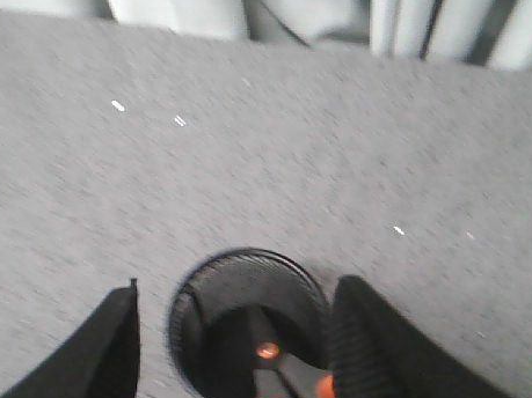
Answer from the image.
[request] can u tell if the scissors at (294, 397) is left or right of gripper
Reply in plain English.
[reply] The scissors at (294, 397) lies to the gripper's right.
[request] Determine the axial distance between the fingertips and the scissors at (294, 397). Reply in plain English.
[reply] Looking down the gripper's axis, the fingertips are behind the scissors at (294, 397) by 114 mm.
